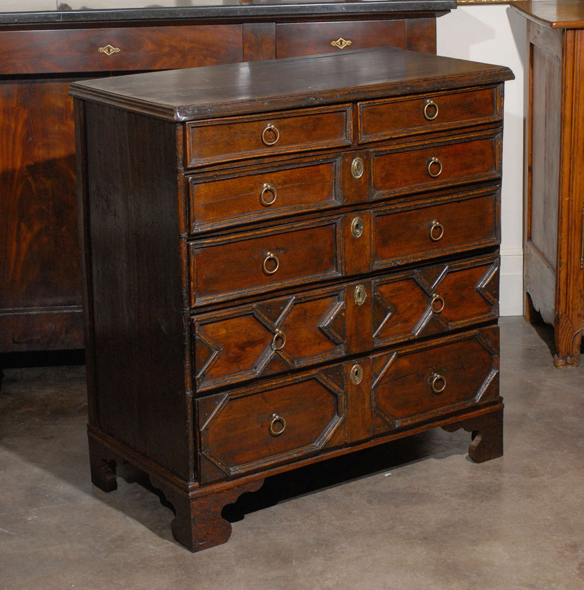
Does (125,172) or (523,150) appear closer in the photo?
(125,172)

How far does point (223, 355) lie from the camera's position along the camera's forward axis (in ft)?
8.23

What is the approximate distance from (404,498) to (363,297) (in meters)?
0.56

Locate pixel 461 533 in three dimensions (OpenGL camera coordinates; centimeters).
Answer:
(42, -59, -266)

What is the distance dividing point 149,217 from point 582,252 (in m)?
1.75

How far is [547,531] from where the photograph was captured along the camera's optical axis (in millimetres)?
2654

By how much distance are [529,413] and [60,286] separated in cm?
158

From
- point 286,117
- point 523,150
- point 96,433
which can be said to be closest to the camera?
point 286,117

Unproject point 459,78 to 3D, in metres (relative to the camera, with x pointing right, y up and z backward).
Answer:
(0.42, 0.54, -2.71)

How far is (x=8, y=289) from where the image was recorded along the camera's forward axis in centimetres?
359

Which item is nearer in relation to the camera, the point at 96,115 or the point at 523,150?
the point at 96,115

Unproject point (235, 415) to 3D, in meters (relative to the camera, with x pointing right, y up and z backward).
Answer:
(-0.14, -0.29, -2.57)

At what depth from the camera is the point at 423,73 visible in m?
2.72

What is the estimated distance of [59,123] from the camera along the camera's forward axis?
344 cm

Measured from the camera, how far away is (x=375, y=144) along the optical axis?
2.62 metres

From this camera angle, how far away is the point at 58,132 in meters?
3.46

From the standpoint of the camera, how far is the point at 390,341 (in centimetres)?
279

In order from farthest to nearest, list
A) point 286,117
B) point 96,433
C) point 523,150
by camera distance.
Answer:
1. point 523,150
2. point 96,433
3. point 286,117

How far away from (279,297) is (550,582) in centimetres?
90

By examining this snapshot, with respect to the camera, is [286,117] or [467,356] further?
[467,356]

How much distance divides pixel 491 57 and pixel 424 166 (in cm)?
152

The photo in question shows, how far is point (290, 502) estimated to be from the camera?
9.33ft

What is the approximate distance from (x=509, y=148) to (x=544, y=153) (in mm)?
323
